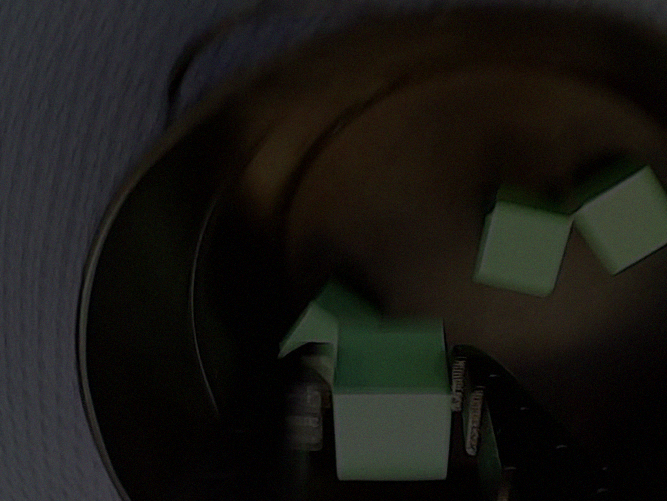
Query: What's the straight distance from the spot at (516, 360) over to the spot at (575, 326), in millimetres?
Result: 24 millimetres
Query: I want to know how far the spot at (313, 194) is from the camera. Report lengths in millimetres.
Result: 179 millimetres
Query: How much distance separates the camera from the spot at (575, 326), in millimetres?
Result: 180 millimetres
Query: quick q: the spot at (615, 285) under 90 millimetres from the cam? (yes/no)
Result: no
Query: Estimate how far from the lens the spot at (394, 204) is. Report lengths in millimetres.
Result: 177 millimetres
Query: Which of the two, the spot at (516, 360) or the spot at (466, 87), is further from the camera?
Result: the spot at (516, 360)
